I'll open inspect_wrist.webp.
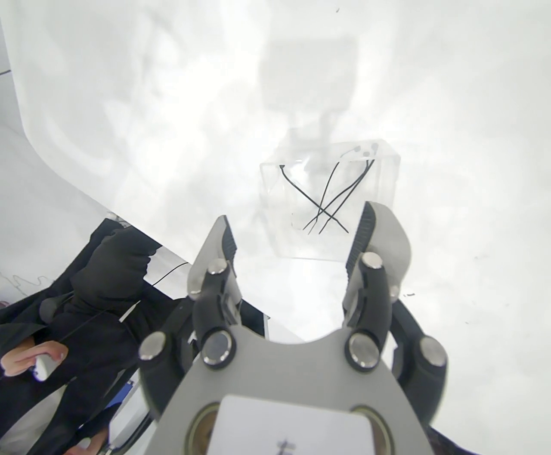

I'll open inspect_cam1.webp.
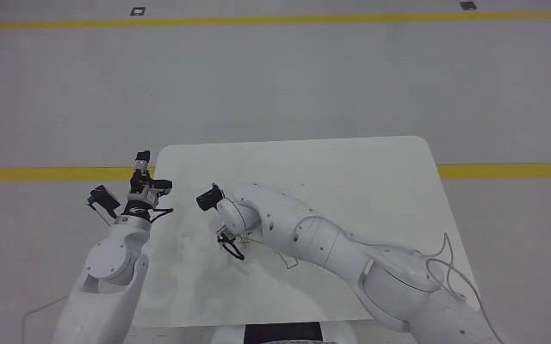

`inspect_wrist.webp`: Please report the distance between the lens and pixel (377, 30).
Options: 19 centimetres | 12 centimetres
12 centimetres

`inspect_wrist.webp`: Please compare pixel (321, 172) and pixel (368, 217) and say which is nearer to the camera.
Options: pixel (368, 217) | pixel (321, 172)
pixel (368, 217)

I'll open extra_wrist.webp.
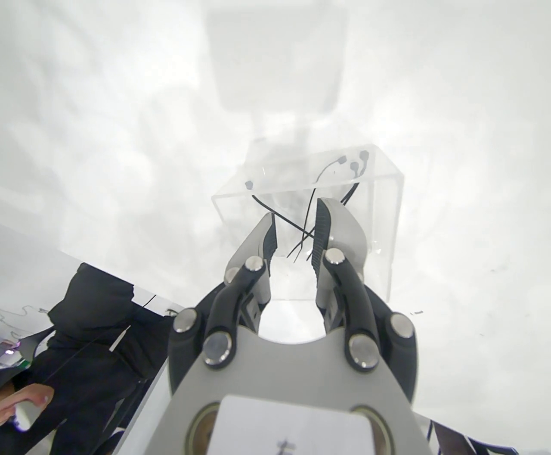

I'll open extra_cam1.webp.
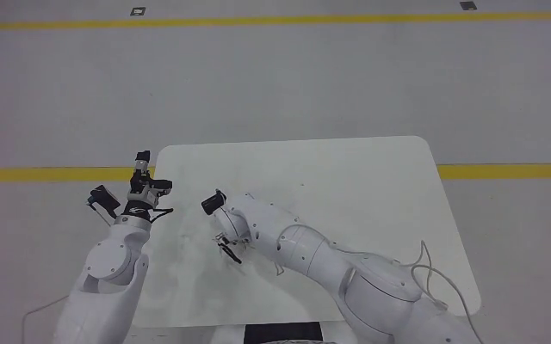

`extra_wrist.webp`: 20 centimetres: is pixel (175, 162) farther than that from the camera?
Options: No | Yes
No

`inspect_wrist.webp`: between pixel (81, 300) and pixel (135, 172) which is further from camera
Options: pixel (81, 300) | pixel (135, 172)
pixel (81, 300)

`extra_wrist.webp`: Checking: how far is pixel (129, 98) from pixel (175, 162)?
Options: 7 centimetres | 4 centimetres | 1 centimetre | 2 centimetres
4 centimetres

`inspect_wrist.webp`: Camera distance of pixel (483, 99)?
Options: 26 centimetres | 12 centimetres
12 centimetres

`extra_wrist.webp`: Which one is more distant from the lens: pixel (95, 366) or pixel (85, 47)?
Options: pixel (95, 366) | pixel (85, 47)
pixel (95, 366)

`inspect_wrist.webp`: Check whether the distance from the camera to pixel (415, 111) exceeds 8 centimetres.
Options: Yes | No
Yes

